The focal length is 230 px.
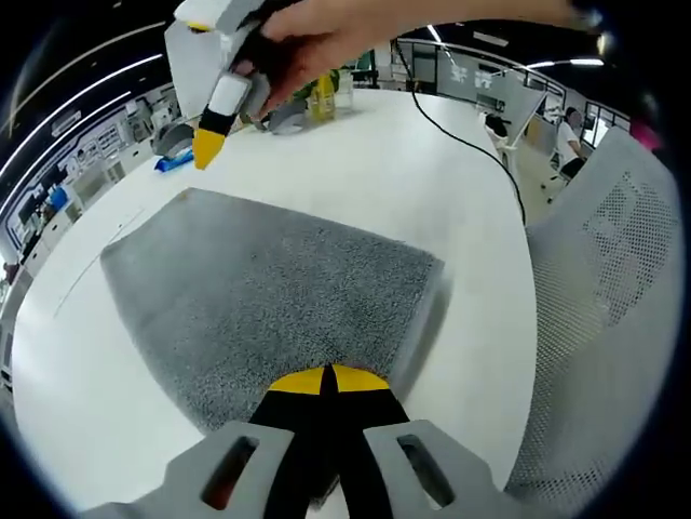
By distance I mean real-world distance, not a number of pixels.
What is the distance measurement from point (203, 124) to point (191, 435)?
0.21 meters

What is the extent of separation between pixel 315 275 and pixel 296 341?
49 millimetres

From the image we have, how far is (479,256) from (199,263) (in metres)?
0.25

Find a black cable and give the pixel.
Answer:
[450, 132]

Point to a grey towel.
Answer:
[270, 292]

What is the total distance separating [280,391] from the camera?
8.1cm

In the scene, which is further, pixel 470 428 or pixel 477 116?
pixel 477 116

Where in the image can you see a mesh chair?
[615,292]

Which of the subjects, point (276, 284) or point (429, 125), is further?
point (429, 125)

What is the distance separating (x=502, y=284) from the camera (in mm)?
153

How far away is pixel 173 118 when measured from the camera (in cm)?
224.0

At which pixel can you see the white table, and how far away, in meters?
[464, 205], 0.226 meters

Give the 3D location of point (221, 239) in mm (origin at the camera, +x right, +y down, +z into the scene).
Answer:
(-110, -23, 197)

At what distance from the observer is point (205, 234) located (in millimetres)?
206

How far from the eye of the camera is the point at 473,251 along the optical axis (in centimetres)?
18.0

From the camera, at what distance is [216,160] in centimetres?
39.9

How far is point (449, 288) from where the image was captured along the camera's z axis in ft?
0.51

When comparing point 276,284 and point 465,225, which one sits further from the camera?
point 465,225

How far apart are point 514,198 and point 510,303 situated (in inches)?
7.67

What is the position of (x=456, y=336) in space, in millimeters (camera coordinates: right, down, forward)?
(78, 48, 130)

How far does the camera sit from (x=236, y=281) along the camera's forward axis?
15.8cm
